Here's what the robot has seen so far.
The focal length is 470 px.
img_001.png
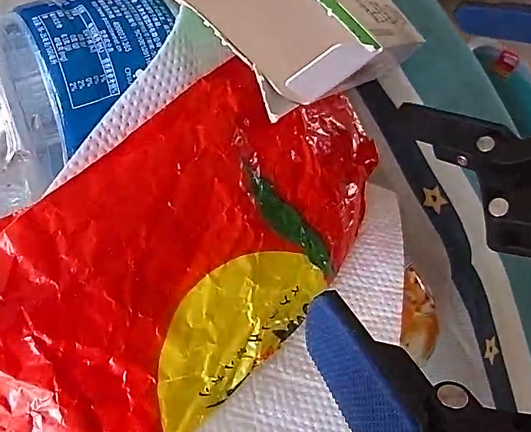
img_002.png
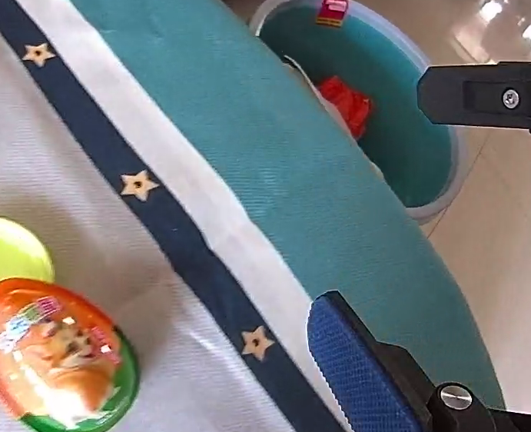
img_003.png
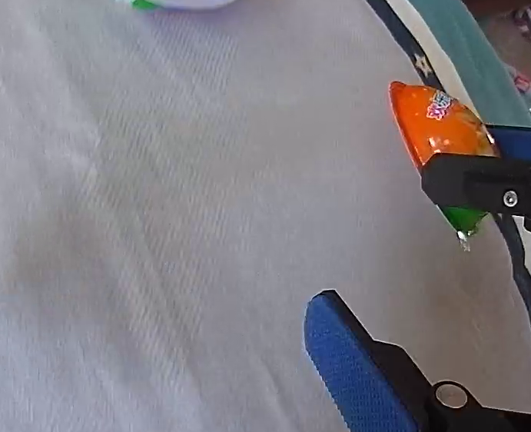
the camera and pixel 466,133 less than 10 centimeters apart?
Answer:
no
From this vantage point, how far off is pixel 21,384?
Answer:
about 11.4 centimeters
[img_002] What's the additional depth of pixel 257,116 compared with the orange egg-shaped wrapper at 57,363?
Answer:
about 11.2 centimeters
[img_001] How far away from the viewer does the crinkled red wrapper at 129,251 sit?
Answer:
about 11.3 centimeters
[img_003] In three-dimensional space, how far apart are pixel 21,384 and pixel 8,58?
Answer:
about 11.2 centimeters
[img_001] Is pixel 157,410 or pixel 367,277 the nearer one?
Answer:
pixel 157,410
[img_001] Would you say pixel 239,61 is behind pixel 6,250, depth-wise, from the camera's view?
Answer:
yes
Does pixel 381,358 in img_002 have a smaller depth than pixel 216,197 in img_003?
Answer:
yes
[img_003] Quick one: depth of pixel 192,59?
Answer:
about 18.1 centimeters
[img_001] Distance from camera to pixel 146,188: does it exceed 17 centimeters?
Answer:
no
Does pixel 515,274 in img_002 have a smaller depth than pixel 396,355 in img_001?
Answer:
no
